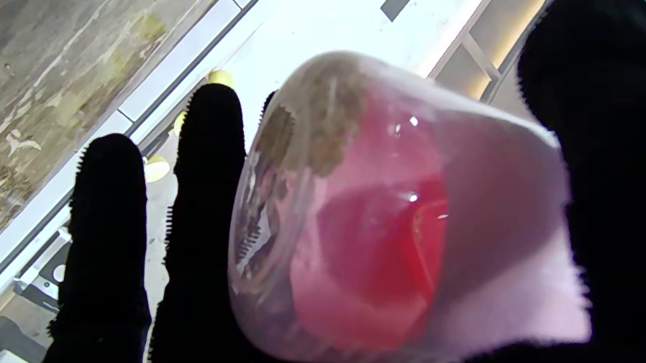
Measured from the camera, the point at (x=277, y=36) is 24 inches away.
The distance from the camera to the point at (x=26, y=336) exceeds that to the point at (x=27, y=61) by 11 inches.
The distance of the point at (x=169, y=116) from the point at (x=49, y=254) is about 9 inches.
